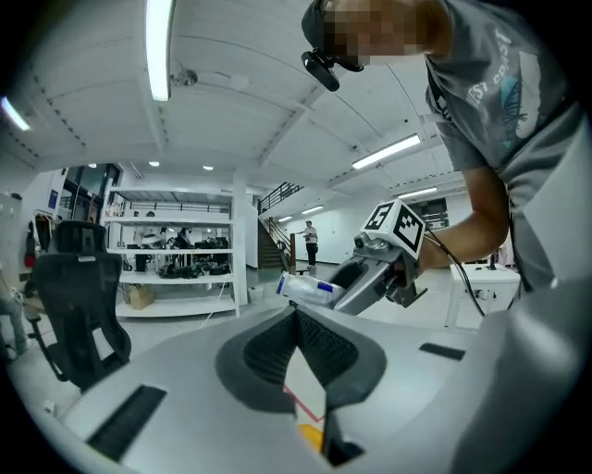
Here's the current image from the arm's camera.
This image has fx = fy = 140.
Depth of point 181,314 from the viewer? 1.48 m
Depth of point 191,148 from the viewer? 2.05 m
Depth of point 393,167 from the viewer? 3.02 m
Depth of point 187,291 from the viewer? 2.29 m
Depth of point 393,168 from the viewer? 3.11 m
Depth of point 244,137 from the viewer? 2.07 m
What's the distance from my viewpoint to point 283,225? 6.74 m
